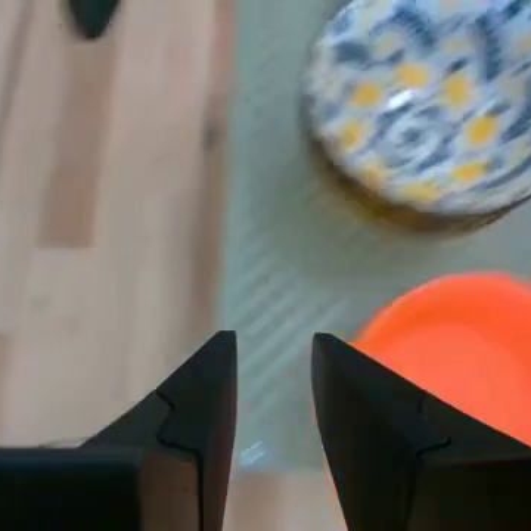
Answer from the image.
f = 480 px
Checking alignment with the orange bowl @ (x=478, y=337): does the arm go left or right? Answer: right
Which horizontal and vertical shift centers the end effector on the patterned bowl @ (x=449, y=95) in cm? Count right and down as positive. Answer: [10.6, -5.4]
What forward advance puts the fingertips level with the patterned bowl @ (x=449, y=95) in cm? Answer: 17.2
